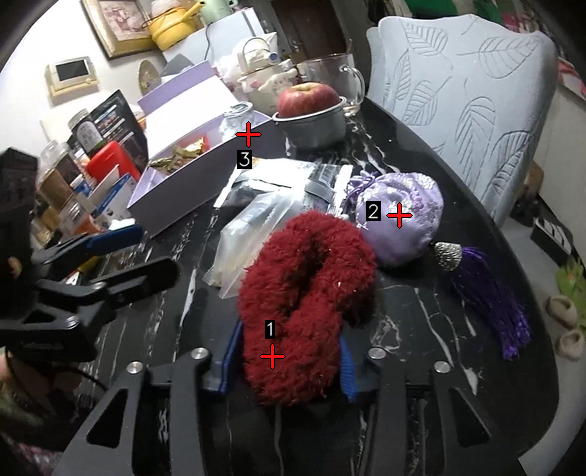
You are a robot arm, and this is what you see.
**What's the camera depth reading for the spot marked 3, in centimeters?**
Roughly 24.3 cm from the viewpoint.

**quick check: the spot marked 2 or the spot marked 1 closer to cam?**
That's the spot marked 1.

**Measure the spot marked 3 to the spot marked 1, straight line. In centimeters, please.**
Straight line: 24.4 cm.

